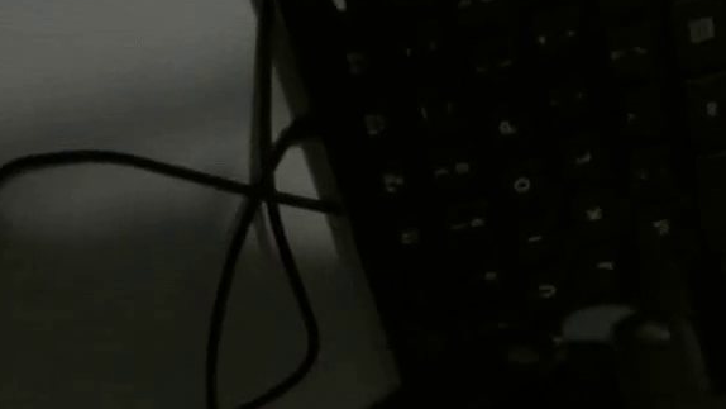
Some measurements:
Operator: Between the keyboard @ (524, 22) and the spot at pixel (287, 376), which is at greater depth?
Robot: The spot at pixel (287, 376) is the more distant one.
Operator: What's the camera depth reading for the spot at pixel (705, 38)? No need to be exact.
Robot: Around 248 mm.
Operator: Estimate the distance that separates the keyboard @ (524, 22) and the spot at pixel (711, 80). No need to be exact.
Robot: About 56 mm.
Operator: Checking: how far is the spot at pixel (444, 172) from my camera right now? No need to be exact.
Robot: The camera is 276 mm from the spot at pixel (444, 172).
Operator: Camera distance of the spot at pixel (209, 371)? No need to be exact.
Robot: The spot at pixel (209, 371) sits about 340 mm away.
